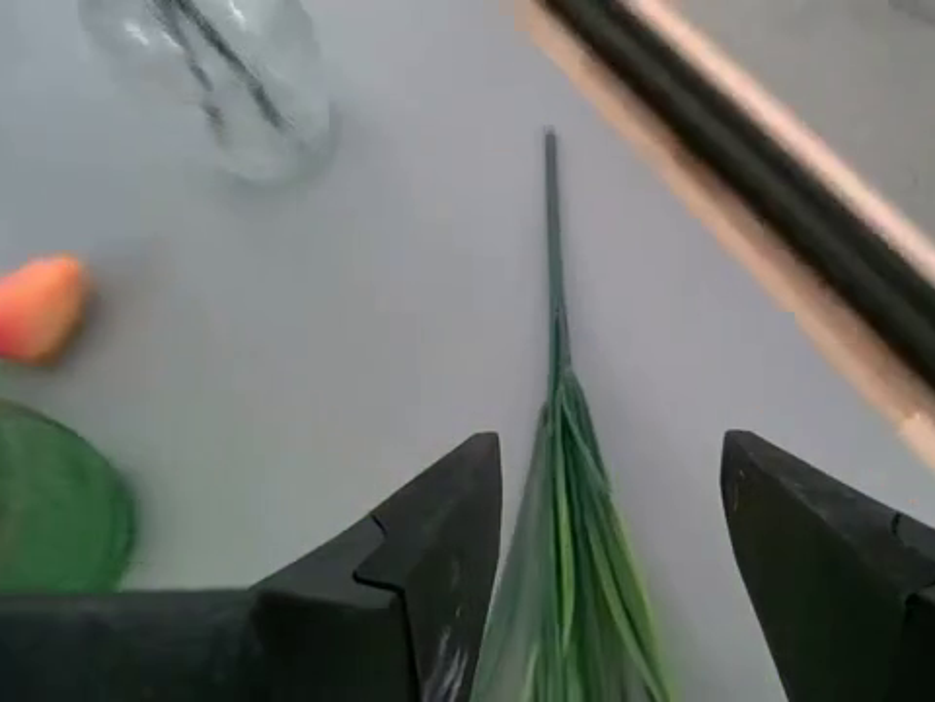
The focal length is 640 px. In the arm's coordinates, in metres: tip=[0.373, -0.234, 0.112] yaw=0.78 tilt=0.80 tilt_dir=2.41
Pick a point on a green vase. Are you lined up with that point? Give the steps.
Green vase: at (28, 507)
Spot straight below the gripper: (609, 550)
Gap right in the picture ≈ -0.156 m
Gap up in the picture ≈ 0.003 m
Picture right, in the arm's axes = (cos(yaw), sin(yaw)) = (cos(0.78), sin(0.78)) = (0.711, 0.703)
Picture up, in the arm's axes = (-sin(yaw), cos(yaw)) = (-0.703, 0.711)
Move = gap right × picture right + gap up × picture up = -0.156 × (0.711, 0.703) + 0.003 × (-0.703, 0.711) = (-0.113, -0.108) m
Target = tip + move = (0.373, -0.234) + (-0.113, -0.108) = (0.260, -0.342) m
Length of the move = √((-0.113)² + (-0.108)²) = 0.156 m
Lined up (within 0.02 m)? 0.156 ≥ 0.02, so no
